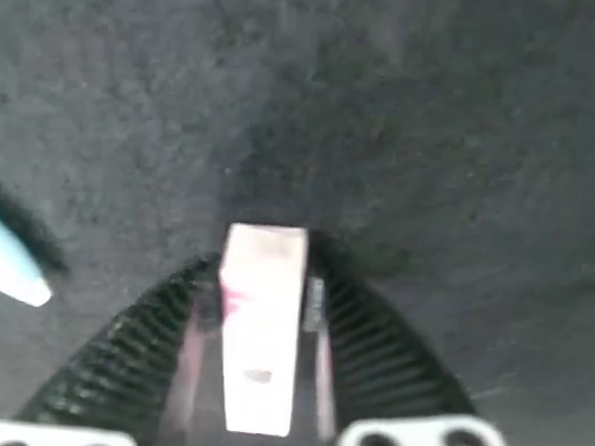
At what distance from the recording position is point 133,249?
0.12 meters

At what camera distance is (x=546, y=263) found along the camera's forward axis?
11.2 centimetres

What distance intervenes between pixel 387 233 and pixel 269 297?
0.03 metres

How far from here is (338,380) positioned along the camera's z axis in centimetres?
9.3

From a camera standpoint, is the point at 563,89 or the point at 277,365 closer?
the point at 563,89

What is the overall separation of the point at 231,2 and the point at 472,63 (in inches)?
1.67

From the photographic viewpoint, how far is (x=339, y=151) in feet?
0.33

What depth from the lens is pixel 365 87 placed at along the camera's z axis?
0.09 meters

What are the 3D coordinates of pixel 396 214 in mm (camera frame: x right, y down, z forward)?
(20, -2, 108)

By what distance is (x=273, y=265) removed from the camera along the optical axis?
0.371ft

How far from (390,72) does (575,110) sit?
3.3 centimetres

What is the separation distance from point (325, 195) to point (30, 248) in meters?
0.07

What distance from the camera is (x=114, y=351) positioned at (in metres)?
0.10

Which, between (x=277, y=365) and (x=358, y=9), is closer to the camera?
(x=358, y=9)

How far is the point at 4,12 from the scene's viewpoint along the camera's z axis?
0.303 feet

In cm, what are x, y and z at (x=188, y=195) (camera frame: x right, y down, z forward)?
(-2.3, -0.6, 11.1)

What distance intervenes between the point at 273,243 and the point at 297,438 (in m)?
0.08

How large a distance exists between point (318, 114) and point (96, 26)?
4.3cm

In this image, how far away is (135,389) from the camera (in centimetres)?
8.9

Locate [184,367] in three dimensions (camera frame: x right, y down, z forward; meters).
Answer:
(-0.022, 0.028, 0.101)
